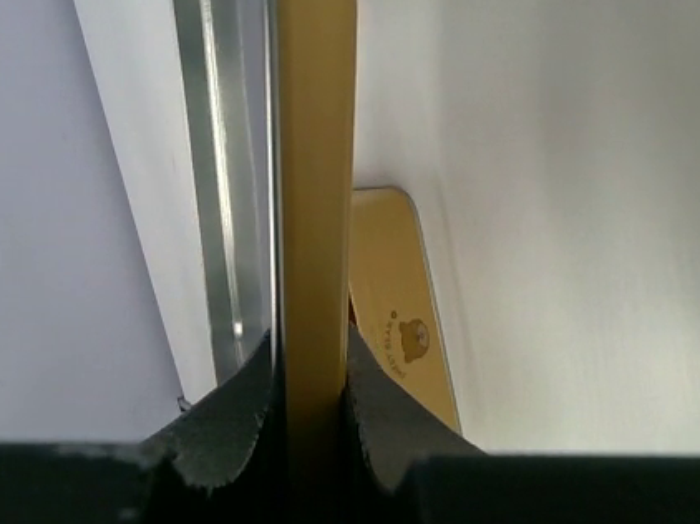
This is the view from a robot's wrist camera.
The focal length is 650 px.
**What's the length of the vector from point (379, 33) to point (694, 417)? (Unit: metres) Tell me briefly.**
Somewhere around 0.248 m.

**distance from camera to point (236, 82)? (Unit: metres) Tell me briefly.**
It's roughly 0.227 m from the lens.

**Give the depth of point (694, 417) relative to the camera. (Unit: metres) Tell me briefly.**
Estimated at 0.280 m.

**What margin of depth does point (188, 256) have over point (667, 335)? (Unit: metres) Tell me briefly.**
About 0.443 m further away.

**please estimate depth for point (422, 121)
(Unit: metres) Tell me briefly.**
The depth is 0.358 m.

